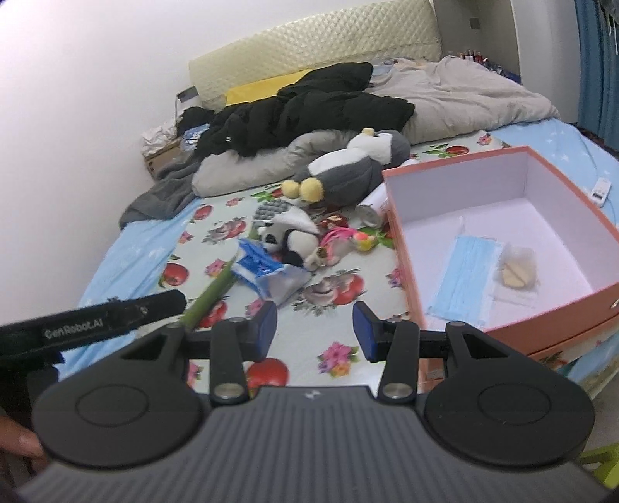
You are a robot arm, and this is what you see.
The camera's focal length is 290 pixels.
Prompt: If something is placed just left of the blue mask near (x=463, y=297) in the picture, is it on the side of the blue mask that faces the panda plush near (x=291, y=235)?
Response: Yes

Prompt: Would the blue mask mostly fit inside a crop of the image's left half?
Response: No

